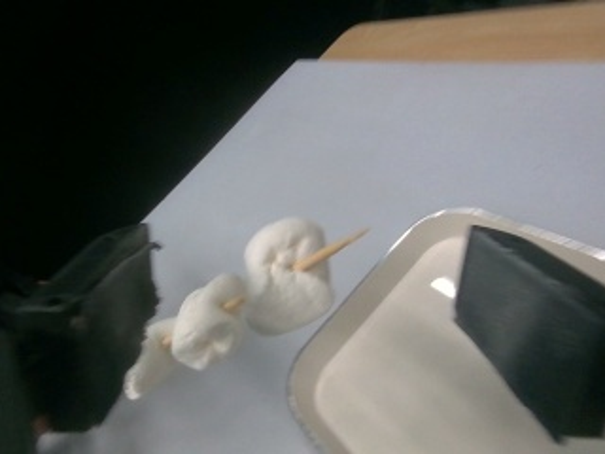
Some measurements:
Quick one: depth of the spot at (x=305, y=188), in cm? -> About 36.0 cm
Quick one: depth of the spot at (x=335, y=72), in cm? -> About 46.4 cm
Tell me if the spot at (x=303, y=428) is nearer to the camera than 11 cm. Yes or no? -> No
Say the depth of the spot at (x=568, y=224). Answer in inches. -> About 9.0 in
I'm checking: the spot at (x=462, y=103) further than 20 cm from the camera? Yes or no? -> Yes
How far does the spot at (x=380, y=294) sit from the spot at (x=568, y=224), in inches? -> About 4.1 in
